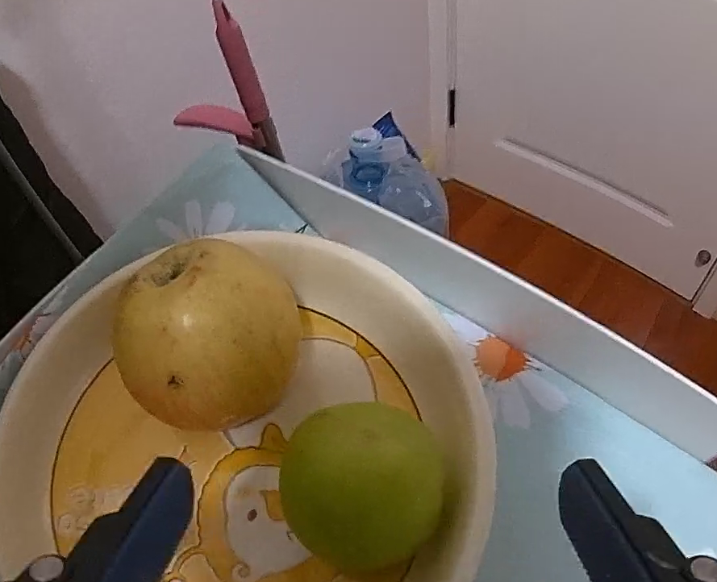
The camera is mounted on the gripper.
What is the distance between the camera and the spot at pixel (436, 62)?
42.4 inches.
Which is the more faraway one, the spot at pixel (150, 511) or the spot at pixel (143, 391)?
The spot at pixel (143, 391).
Under 20 inches from the camera, the spot at pixel (19, 340)? (Y/N)
Y.
Which object has the greater depth, the spot at pixel (670, 503) or the spot at pixel (601, 488)?
The spot at pixel (670, 503).
What's the depth of the spot at pixel (685, 467) in this frame?
6.0 inches.
Please compute the straight-line distance between the spot at pixel (19, 340) and the spot at pixel (143, 391).
3.5 inches.
